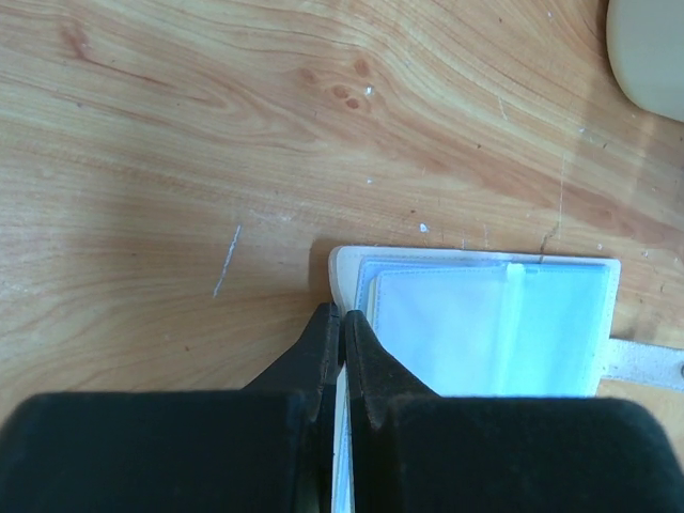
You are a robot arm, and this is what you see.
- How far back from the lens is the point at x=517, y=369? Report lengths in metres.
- 0.196 metres, roughly.
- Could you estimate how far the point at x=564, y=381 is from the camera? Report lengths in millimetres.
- 210 millimetres from the camera.
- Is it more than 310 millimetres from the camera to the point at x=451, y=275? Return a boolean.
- False
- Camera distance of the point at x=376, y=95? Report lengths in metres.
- Roughly 0.149 metres.
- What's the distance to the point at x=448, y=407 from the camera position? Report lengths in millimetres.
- 34 millimetres.
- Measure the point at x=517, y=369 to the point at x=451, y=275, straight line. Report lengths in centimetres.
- That's roughly 5.9 centimetres.
